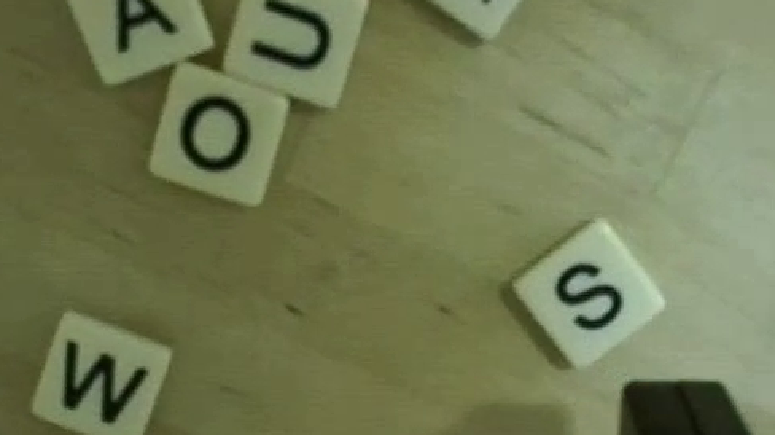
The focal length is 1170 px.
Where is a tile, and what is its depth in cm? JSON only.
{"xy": [296, 32], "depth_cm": 18.1}
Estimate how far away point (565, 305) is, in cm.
19.4
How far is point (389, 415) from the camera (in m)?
0.200
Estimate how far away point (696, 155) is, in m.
0.190
